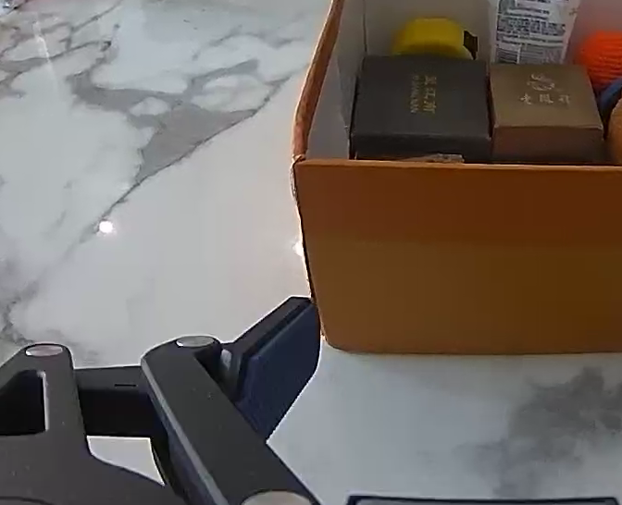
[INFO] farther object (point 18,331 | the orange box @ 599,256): point 18,331
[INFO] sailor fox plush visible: no
